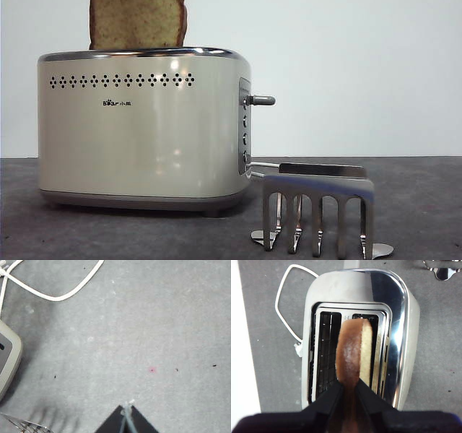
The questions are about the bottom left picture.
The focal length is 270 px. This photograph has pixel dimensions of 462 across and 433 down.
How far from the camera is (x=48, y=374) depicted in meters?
0.442

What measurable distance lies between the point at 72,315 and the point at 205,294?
233mm

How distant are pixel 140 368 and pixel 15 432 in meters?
0.209

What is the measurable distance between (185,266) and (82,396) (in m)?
0.289

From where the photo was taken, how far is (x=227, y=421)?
329 millimetres

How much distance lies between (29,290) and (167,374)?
33.1 cm

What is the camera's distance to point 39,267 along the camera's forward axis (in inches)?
23.21

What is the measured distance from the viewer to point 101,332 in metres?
0.456

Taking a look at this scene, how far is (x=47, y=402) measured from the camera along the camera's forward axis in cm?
41.7

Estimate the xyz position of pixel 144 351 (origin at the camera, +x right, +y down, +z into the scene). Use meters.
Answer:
(0.045, 0.009, 0.414)

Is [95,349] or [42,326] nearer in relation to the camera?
[95,349]

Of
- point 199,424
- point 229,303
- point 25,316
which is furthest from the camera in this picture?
point 25,316

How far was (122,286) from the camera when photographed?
495 millimetres

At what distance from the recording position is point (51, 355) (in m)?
0.462

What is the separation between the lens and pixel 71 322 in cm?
48.7

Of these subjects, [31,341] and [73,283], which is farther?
[73,283]

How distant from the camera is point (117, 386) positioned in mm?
398

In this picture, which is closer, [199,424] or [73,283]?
[199,424]

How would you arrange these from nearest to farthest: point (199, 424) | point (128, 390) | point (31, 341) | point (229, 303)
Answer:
point (199, 424) < point (128, 390) < point (229, 303) < point (31, 341)

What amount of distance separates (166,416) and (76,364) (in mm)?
169

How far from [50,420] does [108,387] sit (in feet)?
0.326

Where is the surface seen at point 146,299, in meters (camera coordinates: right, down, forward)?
(0.054, -0.081, 0.465)

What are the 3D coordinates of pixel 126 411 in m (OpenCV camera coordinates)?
(0.005, 0.029, 0.118)
